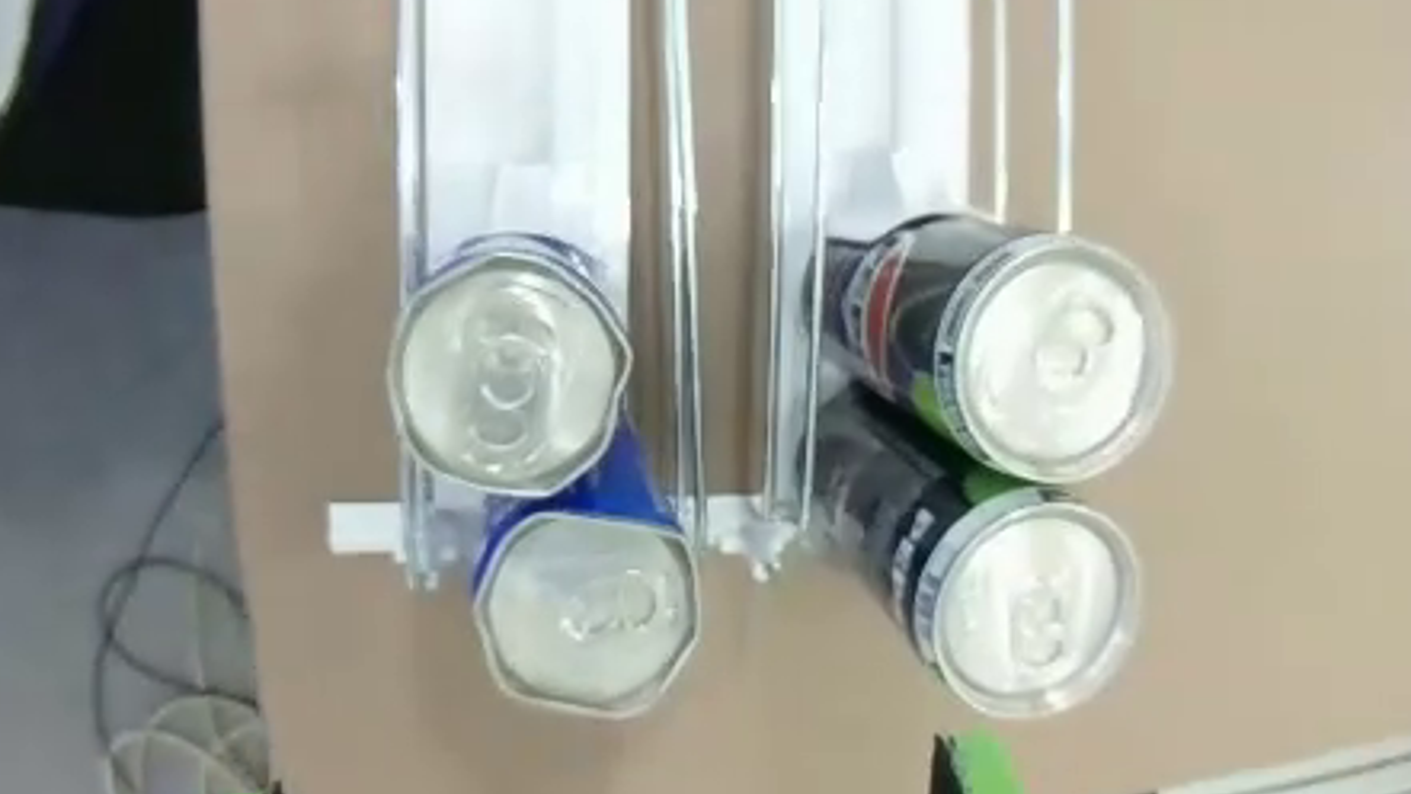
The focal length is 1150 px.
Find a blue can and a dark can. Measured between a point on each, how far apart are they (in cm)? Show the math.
Blue can: at (587, 568), depth ≈ 25.1 cm
Dark can: at (1022, 344), depth ≈ 24.1 cm
Offset in the image plane ≈ 10.7 cm
Depth offset = 25.1 - 24.1 = 1.0 cm
Distance = sqrt(offset in the image plane^2 + depth offset^2) = sqrt(10.7^2 + 1.0^2) = 10.7 cm
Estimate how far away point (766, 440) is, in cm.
38.8
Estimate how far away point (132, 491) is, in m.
1.33
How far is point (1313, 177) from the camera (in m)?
0.38
